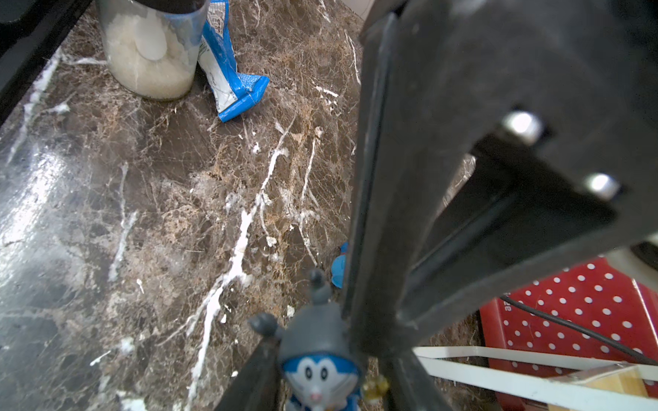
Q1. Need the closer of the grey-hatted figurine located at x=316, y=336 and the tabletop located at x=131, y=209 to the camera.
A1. grey-hatted figurine

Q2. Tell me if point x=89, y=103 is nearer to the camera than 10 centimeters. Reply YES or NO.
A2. NO

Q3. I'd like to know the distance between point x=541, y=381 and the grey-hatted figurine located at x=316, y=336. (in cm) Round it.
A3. 17

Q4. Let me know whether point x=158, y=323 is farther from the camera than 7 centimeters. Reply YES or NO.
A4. YES

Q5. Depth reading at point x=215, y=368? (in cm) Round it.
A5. 19

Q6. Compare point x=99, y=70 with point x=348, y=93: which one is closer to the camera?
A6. point x=99, y=70

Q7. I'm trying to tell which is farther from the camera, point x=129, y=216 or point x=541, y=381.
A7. point x=129, y=216

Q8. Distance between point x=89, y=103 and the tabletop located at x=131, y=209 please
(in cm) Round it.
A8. 9

